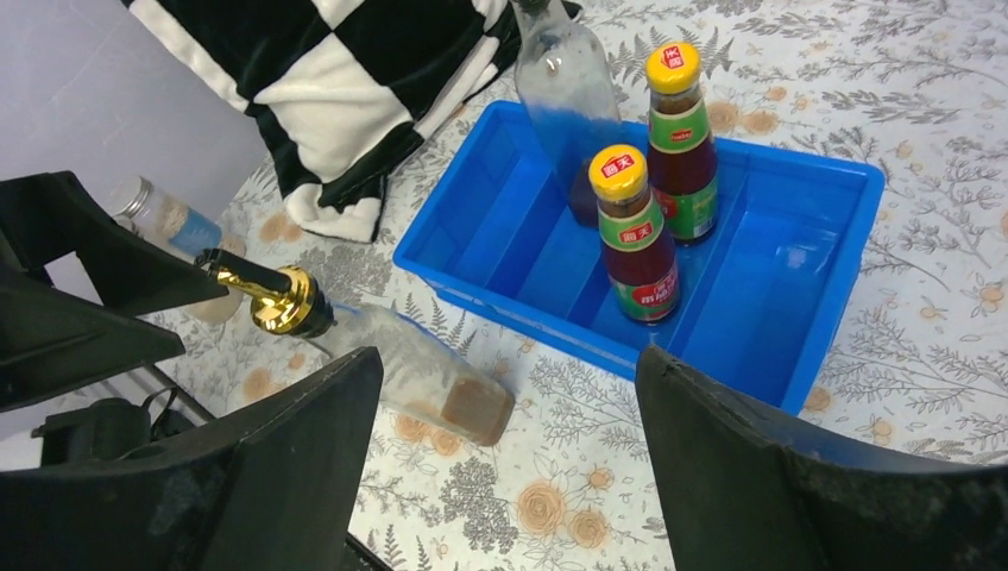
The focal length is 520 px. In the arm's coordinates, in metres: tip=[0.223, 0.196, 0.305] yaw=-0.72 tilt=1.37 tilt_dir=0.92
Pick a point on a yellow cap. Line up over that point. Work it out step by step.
Yellow cap: pixel (673, 62)
Where the gripper would land: (645, 481)
Error right in the picture ≈ 0.070 m
Error up in the picture ≈ 0.214 m
Picture right, in the arm's axes = (cos(yaw), sin(yaw)) = (cos(-0.72), sin(-0.72)) = (0.752, -0.659)
Picture up, in the arm's axes = (-sin(yaw), cos(yaw)) = (0.659, 0.752)
Move = error right × picture right + error up × picture up = 0.070 × (0.752, -0.659) + 0.214 × (0.659, 0.752) = (0.194, 0.115) m
Target = tip + move = (0.223, 0.196) + (0.194, 0.115) = (0.417, 0.311) m
Distance to move = √(0.194² + 0.115²) = 0.226 m
Lined up to begin with (within 0.02 m)? 0.226 ≥ 0.02, so no
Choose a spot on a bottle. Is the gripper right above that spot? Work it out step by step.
Bottle: pixel (561, 68)
Where the gripper would land: (645, 481)
Error right in the picture ≈ 0.002 m
Error up in the picture ≈ 0.232 m
Picture right, in the arm's axes = (cos(yaw), sin(yaw)) = (cos(-0.72), sin(-0.72)) = (0.752, -0.659)
Picture up, in the arm's axes = (-sin(yaw), cos(yaw)) = (0.659, 0.752)
Move = error right × picture right + error up × picture up = 0.002 × (0.752, -0.659) + 0.232 × (0.659, 0.752) = (0.154, 0.173) m
Target = tip + move = (0.223, 0.196) + (0.154, 0.173) = (0.377, 0.369) m
Distance to move = √(0.154² + 0.173²) = 0.232 m
Lined up (within 0.02 m)? 0.232 ≥ 0.02, so no
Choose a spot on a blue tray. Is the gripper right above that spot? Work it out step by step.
Blue tray: pixel (540, 278)
Where the gripper would land: (645, 481)
Error right in the picture ≈ -0.078 m
Error up in the picture ≈ 0.190 m
Picture right, in the arm's axes = (cos(yaw), sin(yaw)) = (cos(-0.72), sin(-0.72)) = (0.752, -0.659)
Picture up, in the arm's axes = (-sin(yaw), cos(yaw)) = (0.659, 0.752)
Move = error right × picture right + error up × picture up = -0.078 × (0.752, -0.659) + 0.190 × (0.659, 0.752) = (0.067, 0.194) m
Target = tip + move = (0.223, 0.196) + (0.067, 0.194) = (0.290, 0.390) m
Distance to move = √(0.067² + 0.194²) = 0.205 m
Lined up (within 0.02 m)? 0.205 ≥ 0.02, so no
